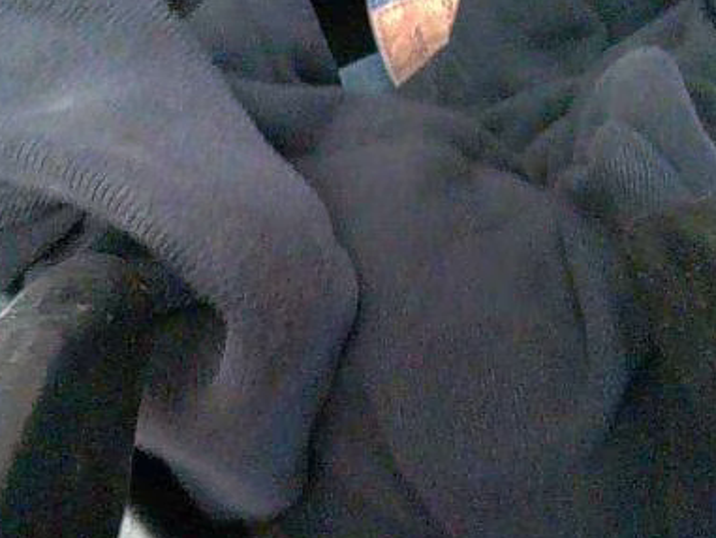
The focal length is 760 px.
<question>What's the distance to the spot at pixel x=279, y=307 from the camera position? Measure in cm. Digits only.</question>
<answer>10.4</answer>
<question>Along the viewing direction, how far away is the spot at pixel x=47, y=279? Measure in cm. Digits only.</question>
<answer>7.9</answer>
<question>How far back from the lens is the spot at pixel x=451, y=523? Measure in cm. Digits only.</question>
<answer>11.1</answer>
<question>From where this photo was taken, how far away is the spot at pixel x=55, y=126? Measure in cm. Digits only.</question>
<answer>10.8</answer>
